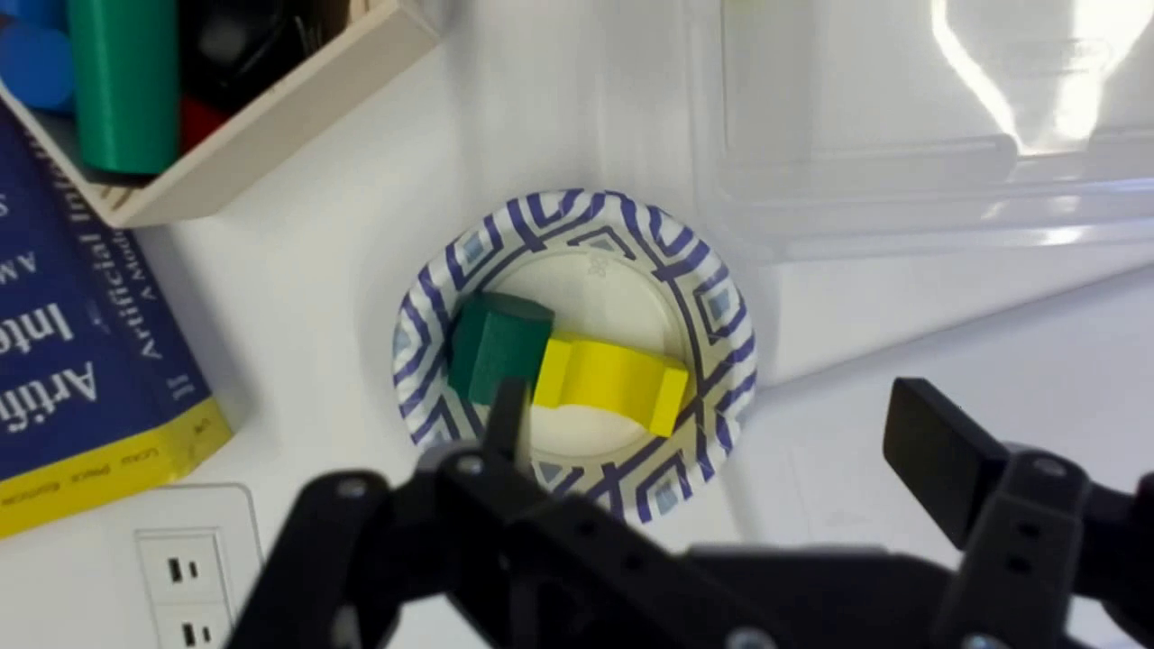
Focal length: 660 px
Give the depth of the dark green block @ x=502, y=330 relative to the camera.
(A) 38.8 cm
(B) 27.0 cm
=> B
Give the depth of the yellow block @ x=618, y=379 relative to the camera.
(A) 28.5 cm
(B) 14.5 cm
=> A
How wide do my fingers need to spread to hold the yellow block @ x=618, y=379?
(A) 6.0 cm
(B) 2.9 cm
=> B
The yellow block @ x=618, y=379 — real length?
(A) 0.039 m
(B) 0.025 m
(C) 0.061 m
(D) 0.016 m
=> C
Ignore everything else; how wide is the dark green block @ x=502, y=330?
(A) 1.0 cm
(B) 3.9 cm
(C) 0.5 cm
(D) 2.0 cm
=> B
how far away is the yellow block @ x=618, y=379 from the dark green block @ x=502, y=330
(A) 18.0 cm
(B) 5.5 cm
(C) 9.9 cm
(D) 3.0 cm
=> B
